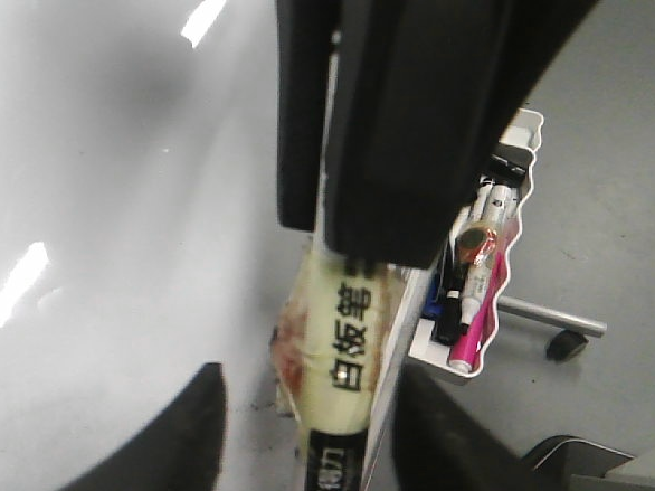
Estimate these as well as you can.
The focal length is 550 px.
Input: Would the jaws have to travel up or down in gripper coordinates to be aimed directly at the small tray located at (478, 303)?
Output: Move the gripper down.
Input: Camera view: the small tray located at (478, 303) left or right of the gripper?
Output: Easy: right.
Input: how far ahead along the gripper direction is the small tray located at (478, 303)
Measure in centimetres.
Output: I'd say 24.5 centimetres.
